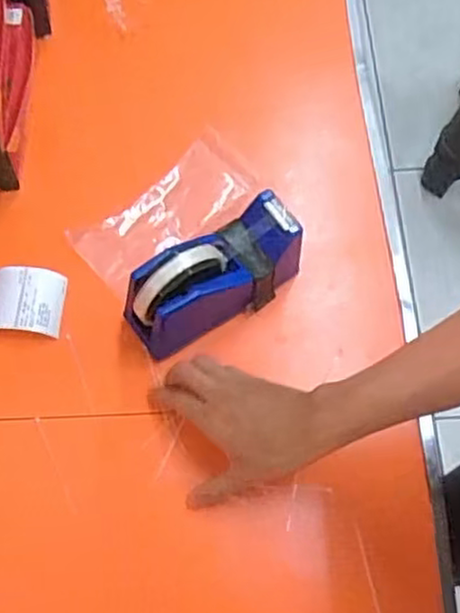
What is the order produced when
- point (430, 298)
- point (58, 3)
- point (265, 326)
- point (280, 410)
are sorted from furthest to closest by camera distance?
point (430, 298) → point (58, 3) → point (265, 326) → point (280, 410)

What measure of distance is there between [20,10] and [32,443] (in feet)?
1.393

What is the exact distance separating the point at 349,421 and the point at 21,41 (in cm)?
50.4

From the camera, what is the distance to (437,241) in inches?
63.17

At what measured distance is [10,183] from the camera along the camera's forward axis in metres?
0.670

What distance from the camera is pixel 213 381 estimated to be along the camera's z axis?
0.553 metres

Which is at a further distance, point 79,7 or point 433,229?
point 433,229

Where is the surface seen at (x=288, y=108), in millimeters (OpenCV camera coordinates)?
(60, -207, 769)

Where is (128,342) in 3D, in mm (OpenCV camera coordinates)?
(-93, 33, 624)

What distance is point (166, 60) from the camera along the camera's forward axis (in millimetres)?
796

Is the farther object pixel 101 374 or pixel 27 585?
pixel 101 374

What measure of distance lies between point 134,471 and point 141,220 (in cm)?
24.4

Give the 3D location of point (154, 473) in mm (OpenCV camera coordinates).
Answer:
(-65, 144, 584)

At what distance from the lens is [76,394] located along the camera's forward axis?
0.603 m

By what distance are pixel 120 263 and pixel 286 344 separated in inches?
6.85

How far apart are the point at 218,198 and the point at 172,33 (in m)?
0.228

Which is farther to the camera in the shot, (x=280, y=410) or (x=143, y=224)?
(x=143, y=224)

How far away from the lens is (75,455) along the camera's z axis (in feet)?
1.915

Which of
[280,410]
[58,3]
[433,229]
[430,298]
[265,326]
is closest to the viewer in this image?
[280,410]

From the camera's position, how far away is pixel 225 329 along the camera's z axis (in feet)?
2.093

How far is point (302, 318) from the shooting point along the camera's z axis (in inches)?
25.36

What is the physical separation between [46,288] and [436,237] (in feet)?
3.843

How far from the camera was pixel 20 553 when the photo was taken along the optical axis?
55.5 centimetres
